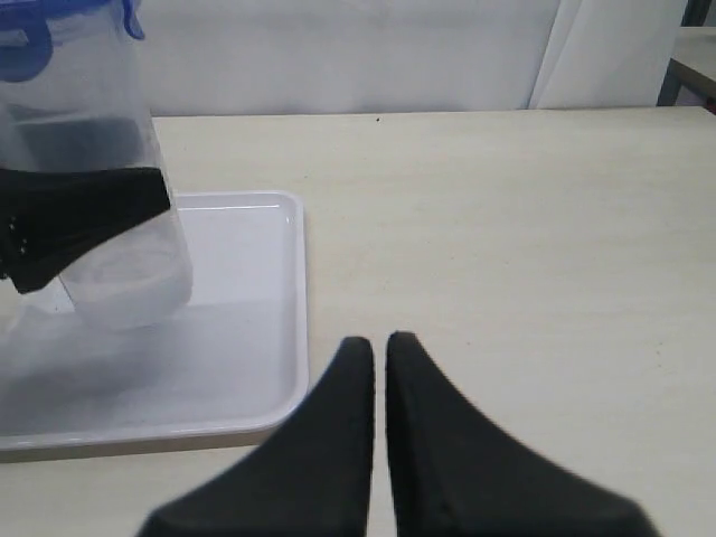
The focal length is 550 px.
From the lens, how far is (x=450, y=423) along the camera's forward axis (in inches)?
3.08

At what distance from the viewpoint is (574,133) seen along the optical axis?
0.697 meters

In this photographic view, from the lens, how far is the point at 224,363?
0.365 m

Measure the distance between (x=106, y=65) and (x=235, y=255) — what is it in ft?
0.802

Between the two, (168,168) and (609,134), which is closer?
(168,168)

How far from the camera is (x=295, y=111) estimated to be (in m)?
0.721

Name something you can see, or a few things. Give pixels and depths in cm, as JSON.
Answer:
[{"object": "tray", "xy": [246, 336], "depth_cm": 38.5}, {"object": "container", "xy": [106, 134], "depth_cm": 24.4}]

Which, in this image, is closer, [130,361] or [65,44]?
[65,44]

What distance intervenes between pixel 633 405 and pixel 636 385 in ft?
0.061

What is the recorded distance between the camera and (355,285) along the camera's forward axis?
43.6cm

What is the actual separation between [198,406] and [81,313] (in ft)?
0.285

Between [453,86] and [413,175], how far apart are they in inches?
7.93

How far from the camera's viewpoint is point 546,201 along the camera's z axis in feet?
1.815

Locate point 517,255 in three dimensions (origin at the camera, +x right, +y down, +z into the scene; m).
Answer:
(0.138, 0.008, 0.475)

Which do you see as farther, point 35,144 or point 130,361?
point 130,361

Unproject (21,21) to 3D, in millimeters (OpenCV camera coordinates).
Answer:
(-123, -83, 205)

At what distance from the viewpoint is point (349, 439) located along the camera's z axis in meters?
0.074

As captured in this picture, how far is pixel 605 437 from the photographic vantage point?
0.325 meters
